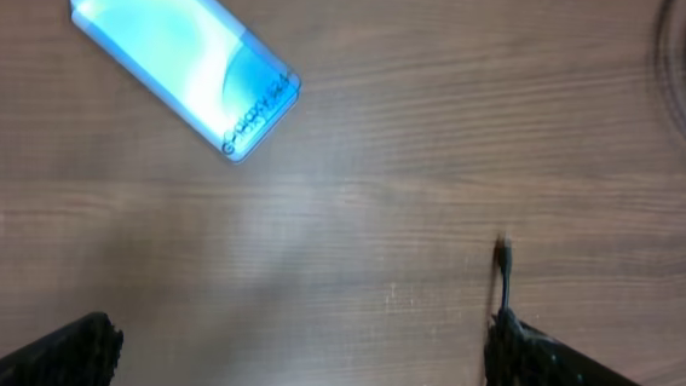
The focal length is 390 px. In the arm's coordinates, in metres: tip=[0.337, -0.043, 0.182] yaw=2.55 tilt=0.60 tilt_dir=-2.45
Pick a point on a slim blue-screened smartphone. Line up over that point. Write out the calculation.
Slim blue-screened smartphone: at (154, 18)
Where the gripper would land: (255, 272)
Gap right in the picture ≈ -0.074 m
Gap up in the picture ≈ 0.173 m
Picture right, in the arm's axes = (cos(yaw), sin(yaw)) = (cos(2.55), sin(2.55)) = (-0.830, 0.558)
Picture up, in the arm's axes = (-sin(yaw), cos(yaw)) = (-0.558, -0.830)
Move = gap right · picture right + gap up · picture up = -0.074 · (-0.830, 0.558) + 0.173 · (-0.558, -0.830) = (-0.035, -0.185) m
Target = tip + move = (0.337, -0.043) + (-0.035, -0.185) = (0.302, -0.228) m
Distance to move = √((-0.035)² + (-0.185)²) = 0.188 m
Lined up to begin with (within 0.02 m)? 0.188 ≥ 0.02, so no
